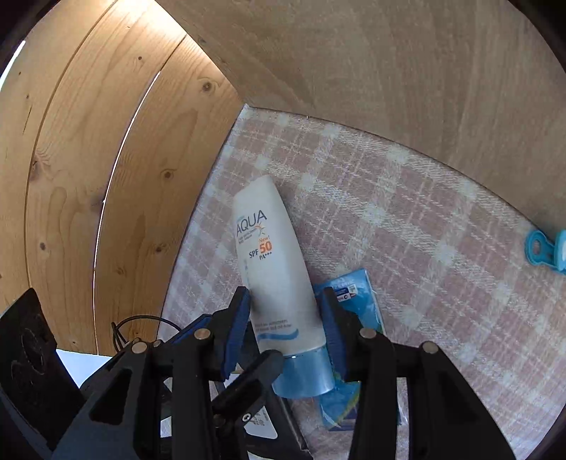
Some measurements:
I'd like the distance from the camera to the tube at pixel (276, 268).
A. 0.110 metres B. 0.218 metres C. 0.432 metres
A.

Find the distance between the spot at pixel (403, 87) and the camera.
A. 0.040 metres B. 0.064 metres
B.

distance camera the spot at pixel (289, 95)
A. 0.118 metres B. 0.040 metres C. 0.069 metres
A.

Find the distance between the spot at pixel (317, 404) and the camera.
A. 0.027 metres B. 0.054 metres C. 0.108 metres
C.

